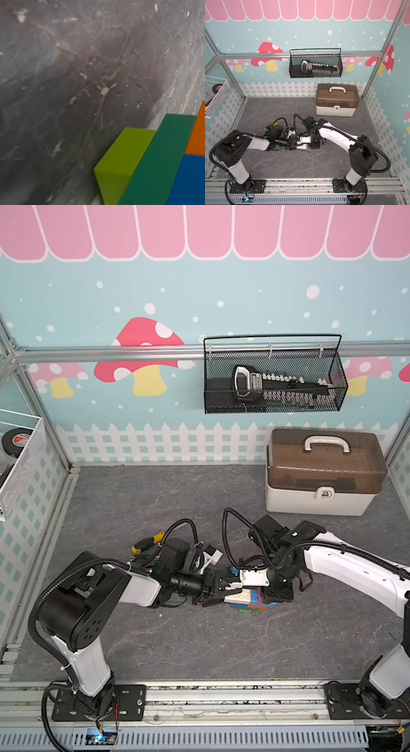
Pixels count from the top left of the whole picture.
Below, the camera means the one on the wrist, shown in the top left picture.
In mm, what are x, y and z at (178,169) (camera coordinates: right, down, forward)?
(33, 28, 109)

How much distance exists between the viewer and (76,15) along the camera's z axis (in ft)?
0.369

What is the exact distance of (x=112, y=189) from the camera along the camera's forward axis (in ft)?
0.425

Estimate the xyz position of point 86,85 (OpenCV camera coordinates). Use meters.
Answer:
(-0.006, -0.007, 0.122)

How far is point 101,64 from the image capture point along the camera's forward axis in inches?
5.01

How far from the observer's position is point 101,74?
129mm

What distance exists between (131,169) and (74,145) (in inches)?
1.05

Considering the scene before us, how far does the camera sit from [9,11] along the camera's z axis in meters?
0.093

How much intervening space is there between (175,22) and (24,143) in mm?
129

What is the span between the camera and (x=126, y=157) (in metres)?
0.129

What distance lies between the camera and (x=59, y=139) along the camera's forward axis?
0.376 feet

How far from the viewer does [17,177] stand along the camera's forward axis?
10.4 centimetres

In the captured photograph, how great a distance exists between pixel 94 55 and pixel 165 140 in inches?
2.05

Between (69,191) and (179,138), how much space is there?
54 millimetres

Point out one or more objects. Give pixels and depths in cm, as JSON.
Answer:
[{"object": "dark green brick", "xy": [155, 170], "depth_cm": 11.6}, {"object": "lime brick", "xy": [120, 163], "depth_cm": 12.7}]

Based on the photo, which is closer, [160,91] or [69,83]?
[69,83]

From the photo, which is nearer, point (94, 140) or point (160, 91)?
point (94, 140)

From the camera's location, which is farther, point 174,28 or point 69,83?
point 174,28
